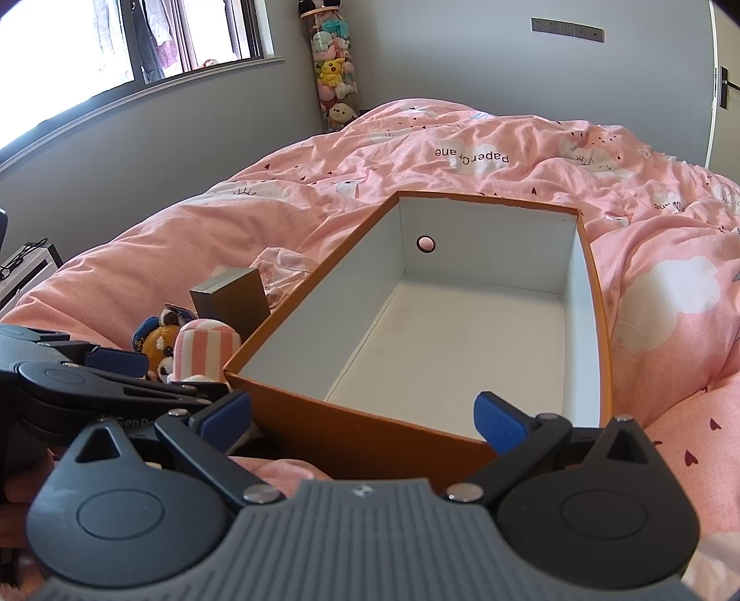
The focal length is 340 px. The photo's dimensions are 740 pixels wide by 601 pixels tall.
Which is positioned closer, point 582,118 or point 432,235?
point 432,235

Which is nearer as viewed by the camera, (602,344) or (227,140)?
(602,344)

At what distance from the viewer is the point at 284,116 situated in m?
1.798

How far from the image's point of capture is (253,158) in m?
1.695

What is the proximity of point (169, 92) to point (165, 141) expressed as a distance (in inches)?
9.52

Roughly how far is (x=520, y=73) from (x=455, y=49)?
406 millimetres

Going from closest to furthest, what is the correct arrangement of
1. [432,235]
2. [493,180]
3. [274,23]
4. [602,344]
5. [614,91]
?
[602,344] → [432,235] → [493,180] → [614,91] → [274,23]

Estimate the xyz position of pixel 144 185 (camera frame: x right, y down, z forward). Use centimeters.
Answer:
(-93.7, -53.8, 120.3)

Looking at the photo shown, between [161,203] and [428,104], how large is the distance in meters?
1.198

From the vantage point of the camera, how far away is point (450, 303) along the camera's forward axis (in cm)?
38.6

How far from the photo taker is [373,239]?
34.8 centimetres

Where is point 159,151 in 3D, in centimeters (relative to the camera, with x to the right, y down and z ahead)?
(-89.3, -69.8, 121.3)

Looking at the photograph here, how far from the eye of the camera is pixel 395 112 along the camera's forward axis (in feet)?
3.537

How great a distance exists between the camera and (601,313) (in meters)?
0.187

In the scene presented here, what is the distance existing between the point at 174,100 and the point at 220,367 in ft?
5.166

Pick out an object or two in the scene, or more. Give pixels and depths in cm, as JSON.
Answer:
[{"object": "empty orange box", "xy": [370, 435], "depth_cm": 15.0}]

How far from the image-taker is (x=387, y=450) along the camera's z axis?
5.97 inches

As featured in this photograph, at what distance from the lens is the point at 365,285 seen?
349 millimetres
